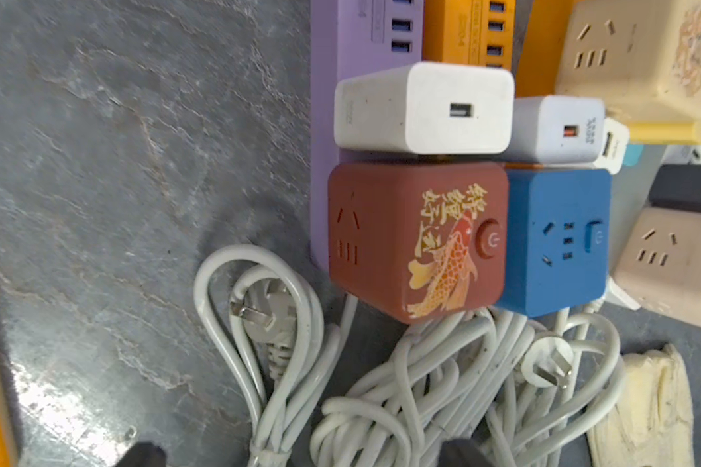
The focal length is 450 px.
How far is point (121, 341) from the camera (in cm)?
22.0
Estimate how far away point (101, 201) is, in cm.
20.8
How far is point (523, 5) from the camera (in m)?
0.292
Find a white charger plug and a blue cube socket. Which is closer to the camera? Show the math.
White charger plug: at (425, 108), depth ~ 16.5 cm
Blue cube socket: at (552, 240), depth ~ 19.2 cm
Comparison: 16.5 < 19.2
Closer to the camera: white charger plug
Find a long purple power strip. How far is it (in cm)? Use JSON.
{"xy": [362, 19], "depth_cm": 21.4}
